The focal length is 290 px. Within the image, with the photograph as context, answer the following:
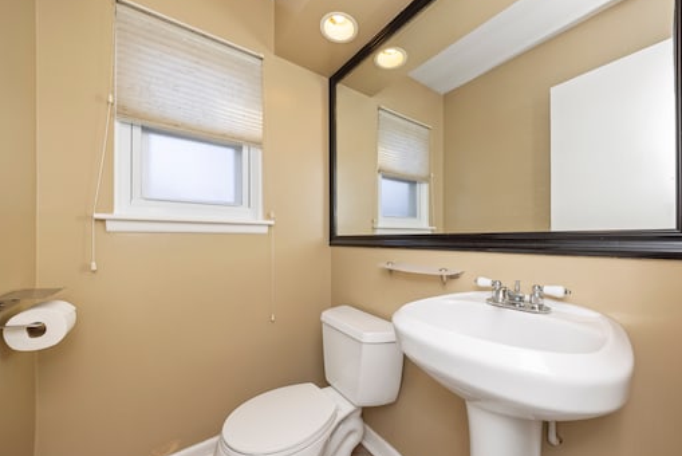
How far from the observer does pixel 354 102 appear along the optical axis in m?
1.59

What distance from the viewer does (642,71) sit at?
25.0 inches

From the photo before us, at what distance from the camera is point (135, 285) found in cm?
123

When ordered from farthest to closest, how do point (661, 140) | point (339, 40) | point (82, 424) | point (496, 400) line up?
point (339, 40) > point (82, 424) > point (661, 140) > point (496, 400)

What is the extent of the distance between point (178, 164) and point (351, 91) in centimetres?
94

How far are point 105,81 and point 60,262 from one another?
69 cm

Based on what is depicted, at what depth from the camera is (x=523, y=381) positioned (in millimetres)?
443

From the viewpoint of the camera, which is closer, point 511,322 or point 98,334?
point 511,322

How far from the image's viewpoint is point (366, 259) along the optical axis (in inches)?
56.3

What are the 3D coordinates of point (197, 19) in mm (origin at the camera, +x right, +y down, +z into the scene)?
(-614, -906, 1392)

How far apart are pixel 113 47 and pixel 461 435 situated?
1934mm

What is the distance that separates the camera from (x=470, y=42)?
3.48 ft

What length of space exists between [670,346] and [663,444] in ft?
0.71

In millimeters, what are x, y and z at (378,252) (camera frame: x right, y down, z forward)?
(191, 126, 1355)

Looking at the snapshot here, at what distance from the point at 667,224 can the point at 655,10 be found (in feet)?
1.58

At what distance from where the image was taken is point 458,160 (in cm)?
106

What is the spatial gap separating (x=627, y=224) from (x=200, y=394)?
1663 mm

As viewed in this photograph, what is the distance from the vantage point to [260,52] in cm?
153

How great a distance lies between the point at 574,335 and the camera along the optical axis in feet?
2.02

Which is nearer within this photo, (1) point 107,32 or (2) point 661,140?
(2) point 661,140

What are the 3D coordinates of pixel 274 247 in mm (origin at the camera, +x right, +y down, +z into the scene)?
(-331, 111, 1528)

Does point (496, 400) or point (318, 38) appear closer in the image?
point (496, 400)

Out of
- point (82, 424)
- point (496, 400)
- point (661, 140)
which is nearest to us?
point (496, 400)
